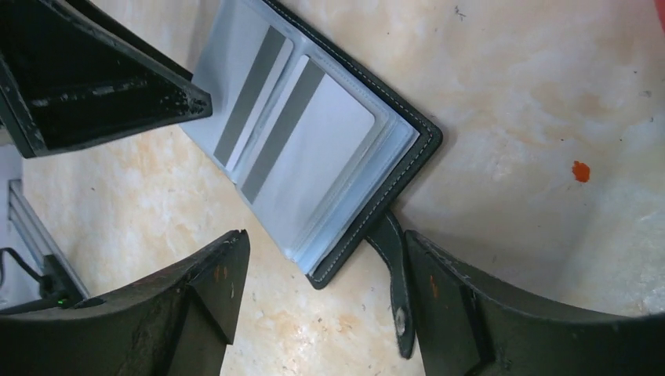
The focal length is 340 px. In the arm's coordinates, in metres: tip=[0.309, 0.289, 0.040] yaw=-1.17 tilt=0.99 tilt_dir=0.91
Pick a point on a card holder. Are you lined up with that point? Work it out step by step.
Card holder: pixel (319, 144)
Where the gripper would land if lowered straight down: (345, 231)
Offset right in the image: about -0.013 m
Offset up in the image: about 0.042 m
Image right, in the arm's axes = (cos(yaw), sin(yaw)) = (cos(-1.17), sin(-1.17)) = (0.390, -0.921)
Image up, in the arm's axes = (-sin(yaw), cos(yaw)) = (0.921, 0.390)
Move = offset right * image right + offset up * image up = -0.013 * (0.390, -0.921) + 0.042 * (0.921, 0.390) = (0.034, 0.028) m
New position = tip + move = (0.309, 0.289) + (0.034, 0.028) = (0.343, 0.317) m
Length of the move = sqrt(0.034^2 + 0.028^2) = 0.044 m
Lined up (within 0.02 m)? 0.044 >= 0.02, so no
